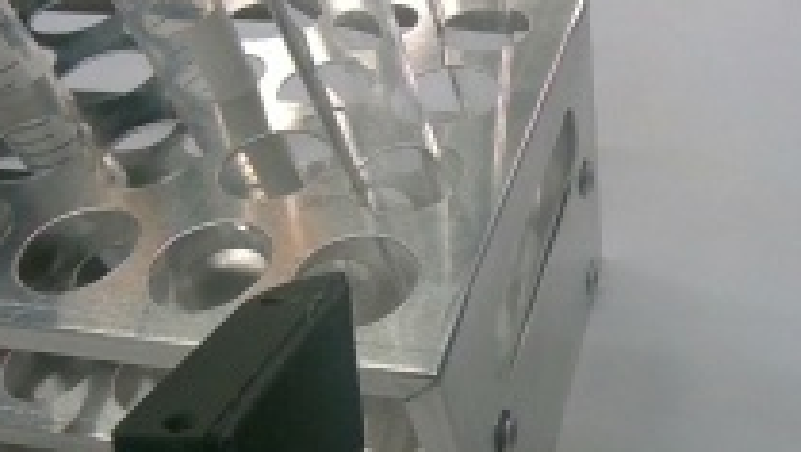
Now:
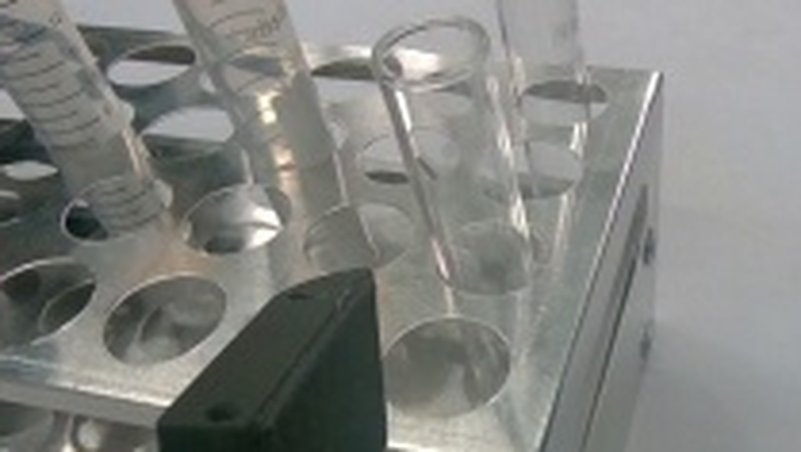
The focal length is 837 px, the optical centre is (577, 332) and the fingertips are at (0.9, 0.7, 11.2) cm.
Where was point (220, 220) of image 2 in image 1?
[139, 154]
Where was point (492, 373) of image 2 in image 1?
[399, 284]
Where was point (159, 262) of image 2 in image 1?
[77, 196]
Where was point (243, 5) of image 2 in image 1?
out of view
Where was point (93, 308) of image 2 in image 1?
[9, 241]
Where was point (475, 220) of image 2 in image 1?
[386, 137]
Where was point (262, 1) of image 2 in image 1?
out of view
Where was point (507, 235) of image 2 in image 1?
[418, 150]
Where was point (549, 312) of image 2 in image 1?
[460, 224]
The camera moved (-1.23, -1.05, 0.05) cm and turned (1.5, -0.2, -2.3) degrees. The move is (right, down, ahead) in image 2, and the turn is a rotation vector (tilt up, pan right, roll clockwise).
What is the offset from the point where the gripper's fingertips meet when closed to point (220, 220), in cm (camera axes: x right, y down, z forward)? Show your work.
Same point in image 1: (139, 154)
Lens distortion: small
Without the rotation = (139, 154) rotated by (-1.5, 0.2, 2.3) degrees = (152, 160)
Shift in x = 152 − 220 = -68 px
Pixels from centre = 152 − 577 = -425 px
Depth = (focal length × move right − pixels from centre × move ahead) ÷ shift = (837 × (-1.23) − (-425) × 0.05) ÷ (-68) = (-1029.51 − (-21.25)) ÷ (-68) = -1008.26 ÷ (-68) = 14.8 cm
Right of the camera = (x − centre x) × depth ÷ focal length = (220 − 577) × 14.8 ÷ 837 = -6.3 cm
Down from the camera = (y − centre y) × depth ÷ focal length = (220 − 332) × 14.8 ÷ 837 = -2.0 cm
Offset = (right, down, depth) − fingertips = (-6.3, -2.0, 14.8) − (0.9, 0.7, 11.2) = (-7.2, -2.7, 3.6) cm
Between the fingers? no
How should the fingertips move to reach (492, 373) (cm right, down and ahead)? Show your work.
Same point in image 1: (399, 284)
Lens distortion: small
Without the rotation = (399, 284) rotated by (-1.5, 0.2, 2.3) degrees = (404, 299)
Shift in x = 404 − 492 = -88 px
Pixels from centre = 404 − 577 = -173 px
Depth = (focal length × move right − pixels from centre × move ahead) ÷ shift = (837 × (-1.23) − (-173) × 0.05) ÷ (-88) = (-1029.51 − (-8.65)) ÷ (-88) = -1020.86 ÷ (-88) = 11.6 cm
Right of the camera = (x − centre x) × depth ÷ focal length = (492 − 577) × 11.6 ÷ 837 = -1.2 cm
Down from the camera = (y − centre y) × depth ÷ focal length = (373 − 332) × 11.6 ÷ 837 = 0.6 cm
Offset = (right, down, depth) − fingertips = (-1.2, 0.6, 11.6) − (0.9, 0.7, 11.2) = (-2.1, -0.1, 0.4) cm
Between the fingers? maybe
